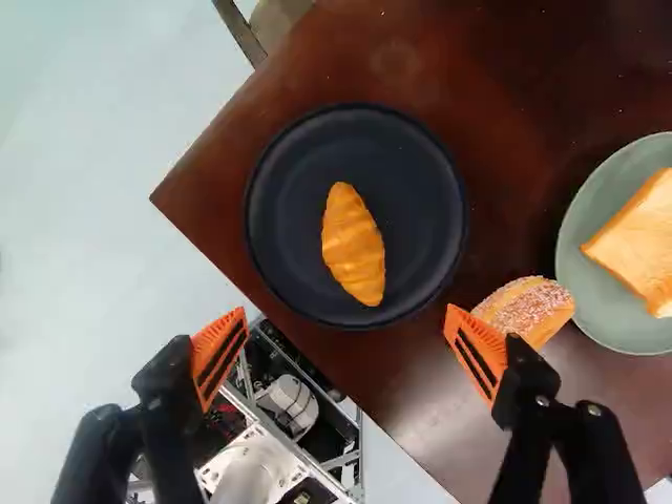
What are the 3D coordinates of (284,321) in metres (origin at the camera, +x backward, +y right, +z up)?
(-0.333, -0.081, -0.078)

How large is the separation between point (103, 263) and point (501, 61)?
5.227 feet

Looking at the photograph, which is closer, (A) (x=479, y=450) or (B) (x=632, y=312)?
(B) (x=632, y=312)

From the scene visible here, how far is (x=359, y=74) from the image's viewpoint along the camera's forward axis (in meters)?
0.277

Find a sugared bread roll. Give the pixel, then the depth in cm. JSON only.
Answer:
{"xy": [526, 307], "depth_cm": 25.6}

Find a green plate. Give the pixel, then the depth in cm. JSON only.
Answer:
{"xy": [597, 216], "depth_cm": 28.0}

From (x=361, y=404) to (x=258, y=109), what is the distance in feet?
1.307

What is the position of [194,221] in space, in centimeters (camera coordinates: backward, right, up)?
(-31.7, -19.1, 5.4)

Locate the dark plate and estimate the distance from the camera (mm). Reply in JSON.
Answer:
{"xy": [421, 169], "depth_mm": 284}

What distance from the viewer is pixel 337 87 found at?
11.06 inches

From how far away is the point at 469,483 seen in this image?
1.173ft

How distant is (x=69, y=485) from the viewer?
76 mm

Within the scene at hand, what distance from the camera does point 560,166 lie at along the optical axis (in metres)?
0.279

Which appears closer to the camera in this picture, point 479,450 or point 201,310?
point 479,450

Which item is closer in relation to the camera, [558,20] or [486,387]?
[486,387]

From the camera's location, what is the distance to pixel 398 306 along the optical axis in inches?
12.11

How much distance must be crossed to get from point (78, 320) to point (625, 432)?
194.6cm

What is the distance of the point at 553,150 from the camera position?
0.277 m

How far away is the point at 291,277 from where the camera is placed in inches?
12.40

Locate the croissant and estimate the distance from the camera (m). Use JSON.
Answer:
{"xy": [354, 244], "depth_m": 0.263}

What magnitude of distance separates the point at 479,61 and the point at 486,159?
10.3 centimetres
